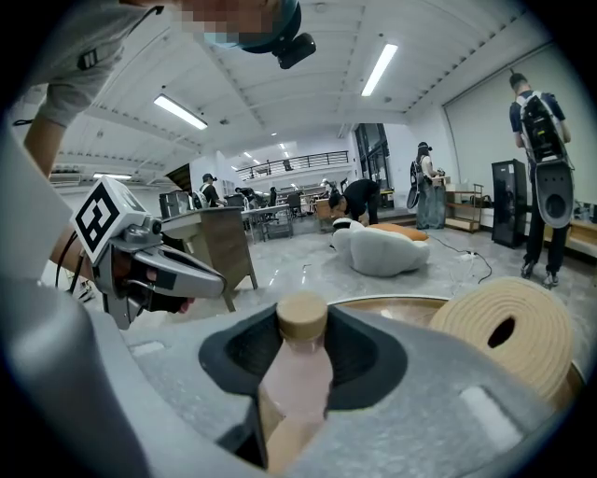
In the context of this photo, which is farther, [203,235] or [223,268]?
[223,268]

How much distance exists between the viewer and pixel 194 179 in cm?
341.5

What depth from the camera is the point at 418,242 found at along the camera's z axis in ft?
3.025

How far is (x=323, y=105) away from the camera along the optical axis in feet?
8.325

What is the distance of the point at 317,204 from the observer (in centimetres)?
327.4

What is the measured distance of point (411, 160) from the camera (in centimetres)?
316.4

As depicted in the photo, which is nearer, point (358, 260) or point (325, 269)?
point (358, 260)

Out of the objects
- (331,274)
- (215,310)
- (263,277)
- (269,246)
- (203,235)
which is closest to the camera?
(203,235)

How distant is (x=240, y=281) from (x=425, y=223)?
3.376 meters

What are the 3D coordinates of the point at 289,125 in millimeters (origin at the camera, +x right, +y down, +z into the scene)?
(-341, -2833, 3081)

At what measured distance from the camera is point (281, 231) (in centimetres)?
359.8

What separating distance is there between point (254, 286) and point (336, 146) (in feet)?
24.615

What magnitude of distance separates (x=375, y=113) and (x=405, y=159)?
1.676 m

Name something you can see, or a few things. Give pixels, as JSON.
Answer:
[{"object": "pink container", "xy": [301, 369]}]

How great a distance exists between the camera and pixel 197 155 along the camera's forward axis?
10.369 ft

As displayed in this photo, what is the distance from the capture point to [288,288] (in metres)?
1.255

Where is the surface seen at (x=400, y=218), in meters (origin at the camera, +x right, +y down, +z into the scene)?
(2.462, -0.390, 3.079)

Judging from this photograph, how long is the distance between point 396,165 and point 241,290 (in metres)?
5.479
